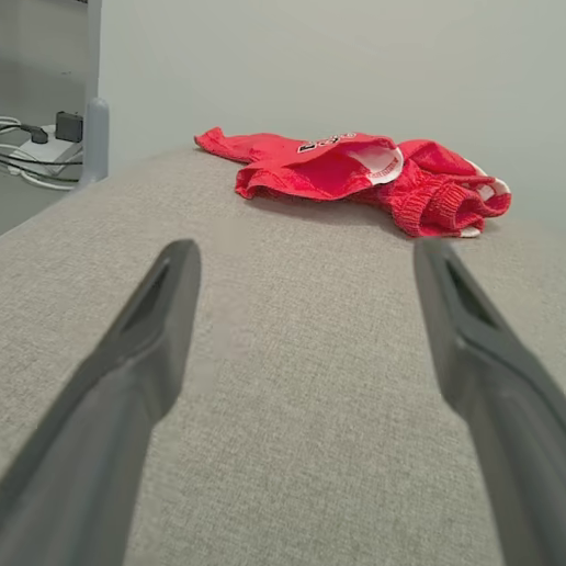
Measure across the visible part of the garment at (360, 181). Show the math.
True size ≈ 24.8 cm
Opposite edges: (242, 169), (510, 198)
Apparent size = √((510 - 242)² + (198 - 169)²) = 270 px
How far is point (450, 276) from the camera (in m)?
0.092
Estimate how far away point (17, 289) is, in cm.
31.1
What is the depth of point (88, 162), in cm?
104.0
